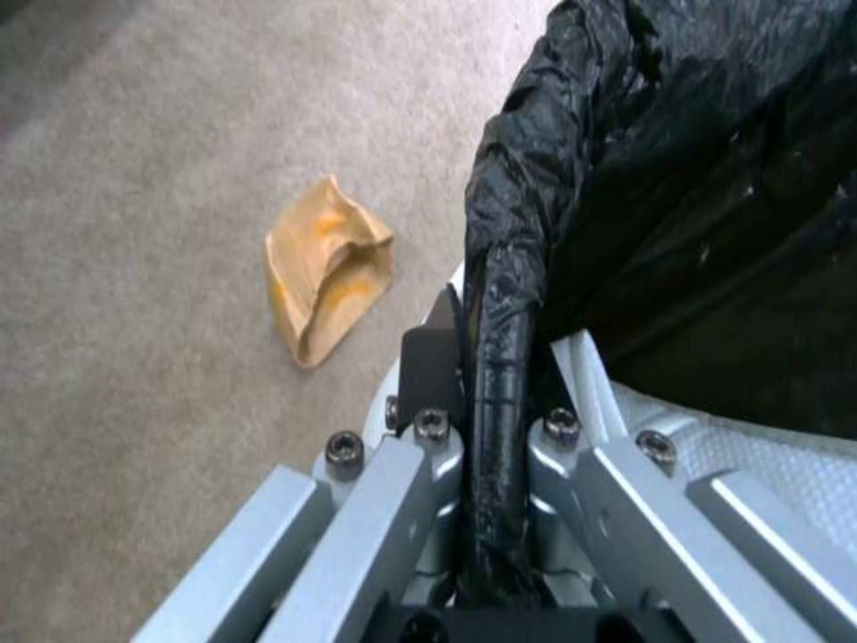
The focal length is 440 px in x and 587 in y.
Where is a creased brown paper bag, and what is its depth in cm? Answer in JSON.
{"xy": [328, 248], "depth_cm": 51.4}
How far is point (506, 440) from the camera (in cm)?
9.4
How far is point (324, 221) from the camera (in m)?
0.512
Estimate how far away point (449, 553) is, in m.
0.097
